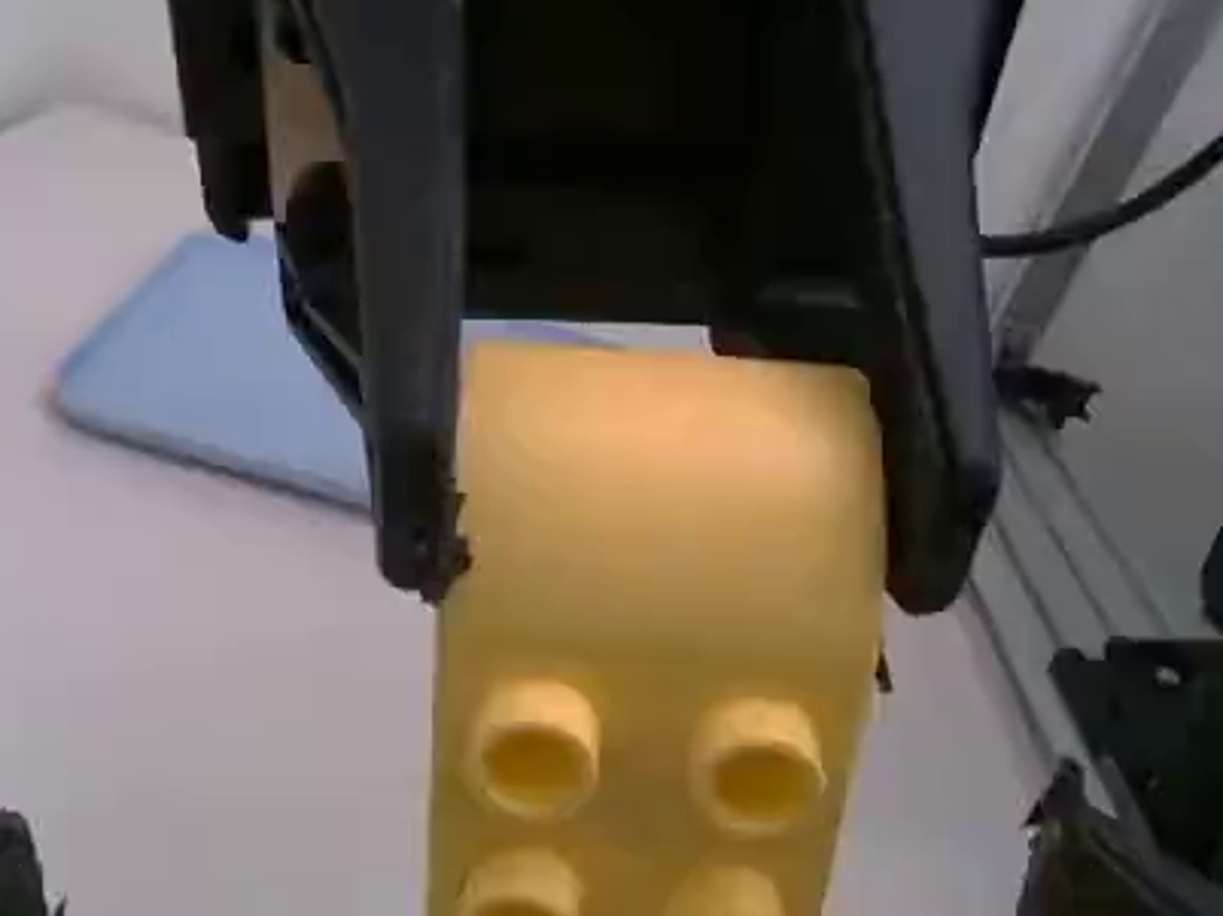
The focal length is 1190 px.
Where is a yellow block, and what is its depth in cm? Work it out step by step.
Location: (658, 582)
Endpoints: (437, 648), (873, 690)
Size in pixels = √((873 - 437)² + (690 - 648)²) = 438 px
Physical size ≈ 3.1 cm
Depth = focal length · physical size / size in pixels = 1190 · 3.1 / 438 = 8.4 cm
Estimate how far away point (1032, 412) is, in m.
0.904
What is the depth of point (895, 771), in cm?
53.7
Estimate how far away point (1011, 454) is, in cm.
82.6
